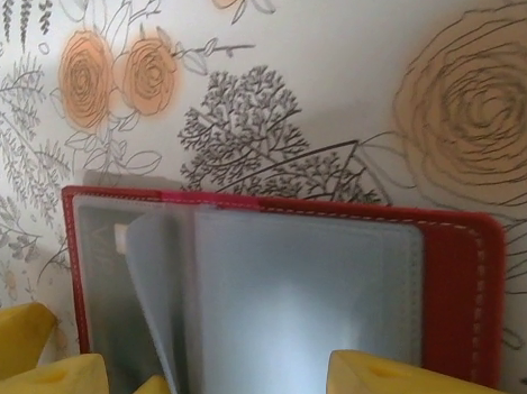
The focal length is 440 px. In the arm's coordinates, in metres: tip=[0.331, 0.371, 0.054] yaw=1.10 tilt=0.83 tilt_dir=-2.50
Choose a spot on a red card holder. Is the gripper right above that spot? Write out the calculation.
Red card holder: at (464, 249)
Where the gripper would land: (299, 329)
Gap right in the picture ≈ 0.037 m
Gap up in the picture ≈ 0.026 m
Picture right, in the arm's axes = (cos(yaw), sin(yaw)) = (cos(1.10), sin(1.10)) = (0.454, 0.891)
Picture up, in the arm's axes = (-sin(yaw), cos(yaw)) = (-0.891, 0.454)
Move = gap right × picture right + gap up × picture up = 0.037 × (0.454, 0.891) + 0.026 × (-0.891, 0.454) = (-0.006, 0.045) m
Goal = tip + move = (0.331, 0.371) + (-0.006, 0.045) = (0.325, 0.416) m
Distance to move = √((-0.006)² + 0.045²) = 0.045 m
Lined up (within 0.02 m)? 0.045 ≥ 0.02, so no
